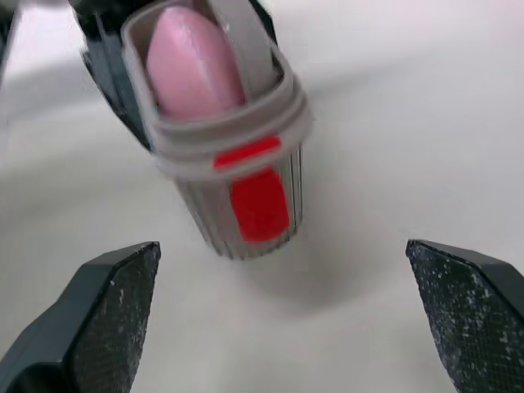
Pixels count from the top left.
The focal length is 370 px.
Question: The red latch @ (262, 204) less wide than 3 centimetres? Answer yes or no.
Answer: yes

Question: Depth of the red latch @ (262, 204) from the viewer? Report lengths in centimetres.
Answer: It's roughly 12 centimetres from the lens.

